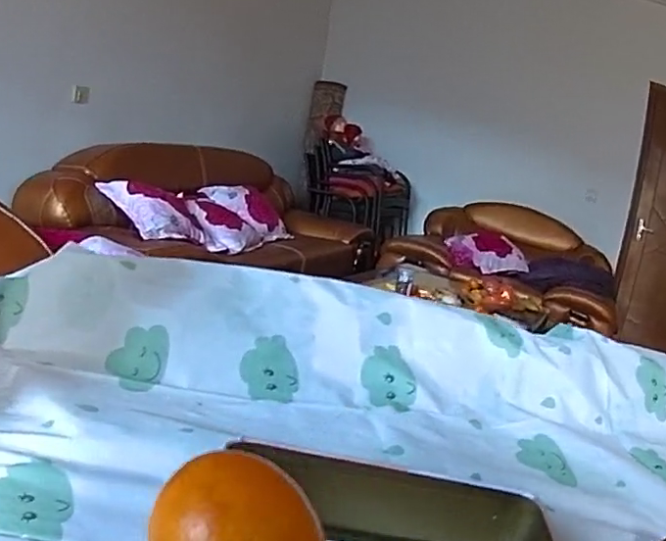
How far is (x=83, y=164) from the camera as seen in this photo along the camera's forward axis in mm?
2661

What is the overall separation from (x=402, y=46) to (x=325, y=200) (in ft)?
4.886

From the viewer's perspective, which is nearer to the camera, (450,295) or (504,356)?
(504,356)

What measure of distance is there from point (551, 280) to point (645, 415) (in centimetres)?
327.5

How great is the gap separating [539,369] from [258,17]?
398.3 centimetres

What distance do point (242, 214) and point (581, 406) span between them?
275.9 cm

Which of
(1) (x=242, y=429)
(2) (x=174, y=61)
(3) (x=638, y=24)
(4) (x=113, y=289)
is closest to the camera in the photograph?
(1) (x=242, y=429)

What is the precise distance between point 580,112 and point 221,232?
2.929 metres

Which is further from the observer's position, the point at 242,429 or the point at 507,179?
the point at 507,179

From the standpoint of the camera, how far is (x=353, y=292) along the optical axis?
50.2cm

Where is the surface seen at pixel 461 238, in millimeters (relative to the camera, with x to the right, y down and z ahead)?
(827, -227, 3819)

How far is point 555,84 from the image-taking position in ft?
13.789

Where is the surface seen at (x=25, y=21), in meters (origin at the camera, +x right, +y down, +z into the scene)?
(-1.316, -1.236, 2.342)

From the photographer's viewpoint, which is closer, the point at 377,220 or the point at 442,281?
the point at 442,281

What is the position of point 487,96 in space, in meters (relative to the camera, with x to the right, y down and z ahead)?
(1.198, -1.377, 4.407)

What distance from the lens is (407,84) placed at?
4641 millimetres

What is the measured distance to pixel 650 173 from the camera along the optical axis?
401.5 centimetres

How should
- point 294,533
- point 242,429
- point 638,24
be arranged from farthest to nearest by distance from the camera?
point 638,24 → point 242,429 → point 294,533

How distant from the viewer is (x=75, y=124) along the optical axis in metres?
2.763

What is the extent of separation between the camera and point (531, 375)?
48.8 centimetres

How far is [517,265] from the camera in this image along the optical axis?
11.850 ft

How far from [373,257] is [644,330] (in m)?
2.141

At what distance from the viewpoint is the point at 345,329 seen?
0.473 meters
